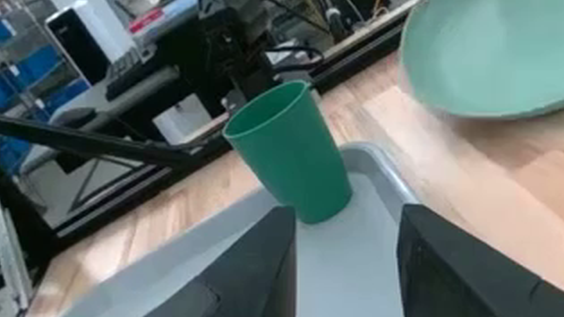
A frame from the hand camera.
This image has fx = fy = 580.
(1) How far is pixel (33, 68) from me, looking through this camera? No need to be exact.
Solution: 202 inches
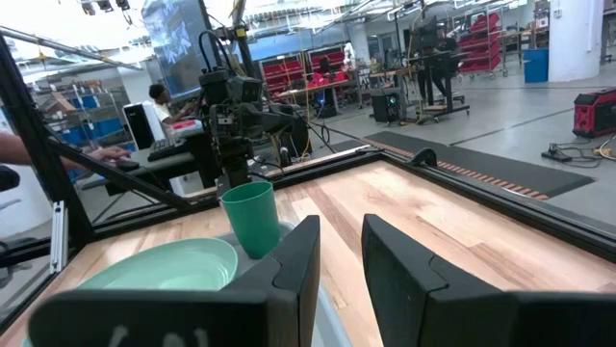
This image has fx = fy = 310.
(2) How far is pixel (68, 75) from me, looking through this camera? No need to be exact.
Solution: 184 inches
